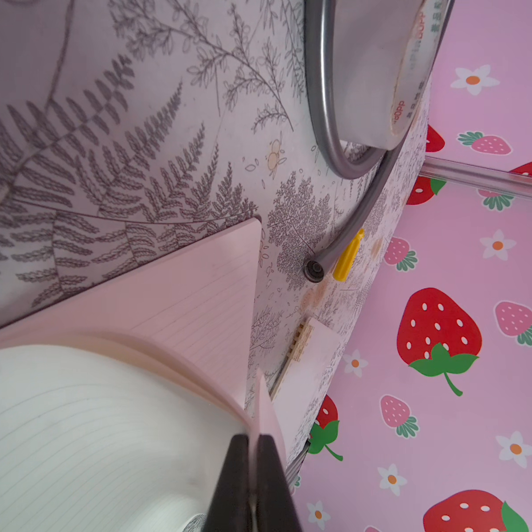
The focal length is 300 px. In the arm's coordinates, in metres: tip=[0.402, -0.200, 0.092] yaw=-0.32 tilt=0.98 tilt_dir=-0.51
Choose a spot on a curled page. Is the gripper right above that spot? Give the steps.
Curled page: pixel (53, 414)
Spot straight below the gripper: (120, 341)
Error right in the picture ~ -0.032 m
Error up in the picture ~ -0.008 m
Picture right, in the arm's axes = (cos(yaw), sin(yaw)) = (cos(-0.32), sin(-0.32)) = (0.949, -0.315)
Picture up, in the arm's axes = (-sin(yaw), cos(yaw)) = (0.315, 0.949)
Move = error right * picture right + error up * picture up = -0.032 * (0.949, -0.315) + (-0.008) * (0.315, 0.949) = (-0.033, 0.002) m
New position = tip + move = (0.402, -0.200) + (-0.033, 0.002) = (0.369, -0.198) m
Distance to move = sqrt((-0.033)**2 + 0.002**2) = 0.033 m
Lined up (within 0.02 m)? 0.033 >= 0.02, so no
